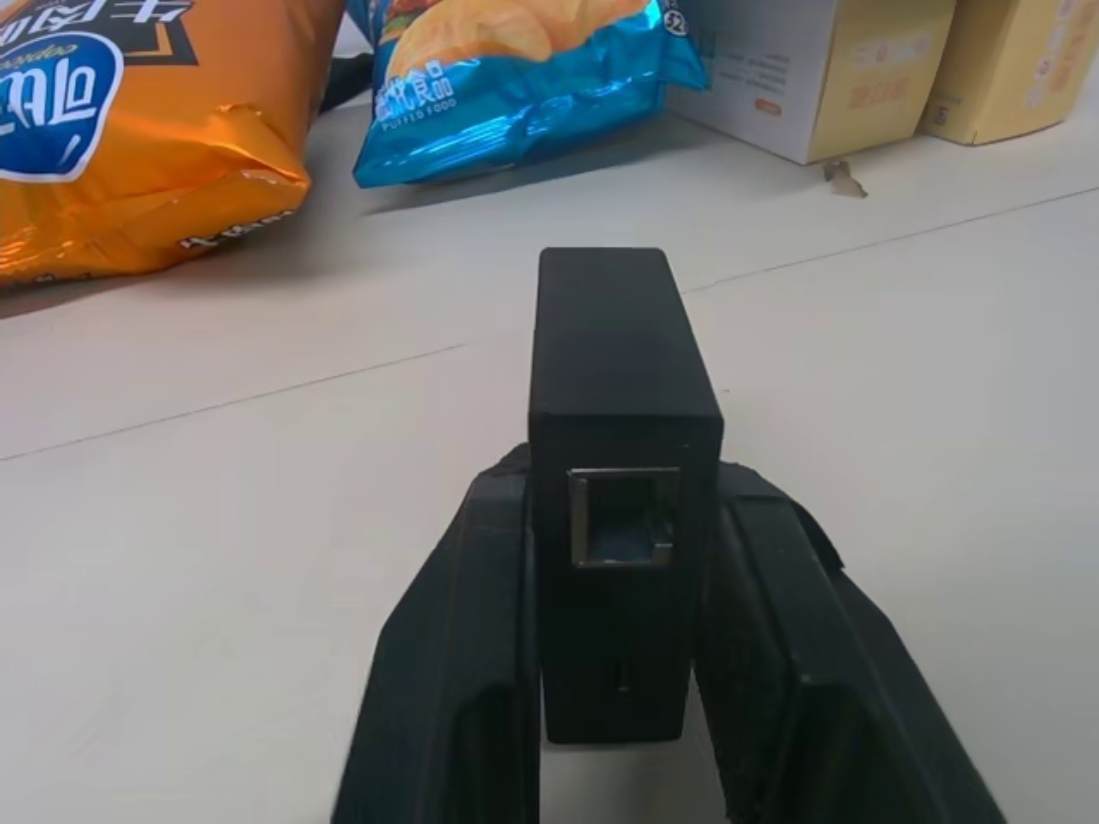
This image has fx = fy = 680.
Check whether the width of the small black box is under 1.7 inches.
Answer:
Yes.
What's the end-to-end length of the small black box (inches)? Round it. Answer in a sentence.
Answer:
The longest measurement of the small black box is around 3 inches.
